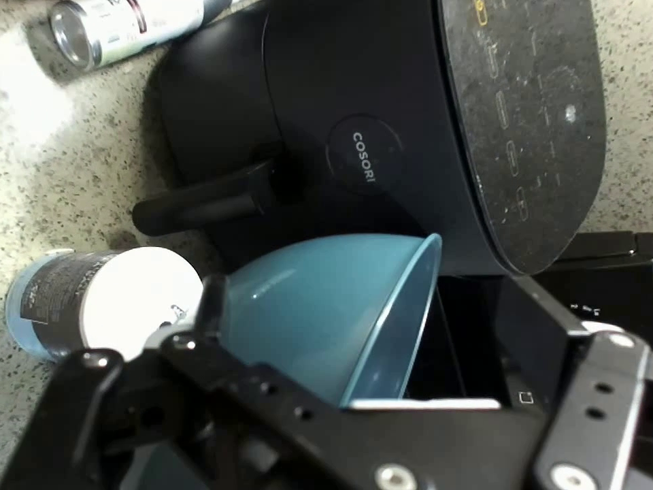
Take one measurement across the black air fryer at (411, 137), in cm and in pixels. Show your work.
True size ≈ 38.6 cm
Endpoints: (169, 137), (605, 137)
Size in the image = 605 - 169 = 436 px
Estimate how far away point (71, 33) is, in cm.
38.6
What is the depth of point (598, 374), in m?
0.097
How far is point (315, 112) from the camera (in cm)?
34.3
